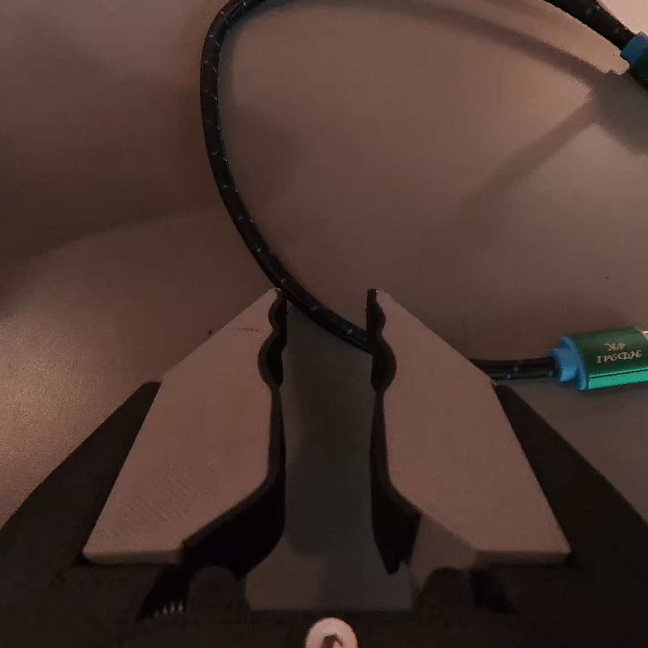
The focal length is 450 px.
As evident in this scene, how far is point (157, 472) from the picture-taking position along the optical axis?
0.074 m

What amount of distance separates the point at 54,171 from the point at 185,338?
84 millimetres

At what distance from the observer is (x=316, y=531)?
0.457 ft

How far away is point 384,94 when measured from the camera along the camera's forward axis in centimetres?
18.9

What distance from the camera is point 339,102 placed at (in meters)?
0.187

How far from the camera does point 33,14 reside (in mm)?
196

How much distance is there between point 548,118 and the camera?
0.615ft

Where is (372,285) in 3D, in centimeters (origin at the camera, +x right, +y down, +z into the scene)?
(1.8, -1.4, 16.4)

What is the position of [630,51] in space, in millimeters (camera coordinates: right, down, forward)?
(125, -110, 184)

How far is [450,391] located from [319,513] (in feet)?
0.237

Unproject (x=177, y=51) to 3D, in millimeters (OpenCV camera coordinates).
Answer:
(-60, -113, 192)

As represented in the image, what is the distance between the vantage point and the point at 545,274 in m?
0.167

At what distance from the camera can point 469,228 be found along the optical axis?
0.172 meters

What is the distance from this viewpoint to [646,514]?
143 millimetres

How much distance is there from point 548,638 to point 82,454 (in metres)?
0.073
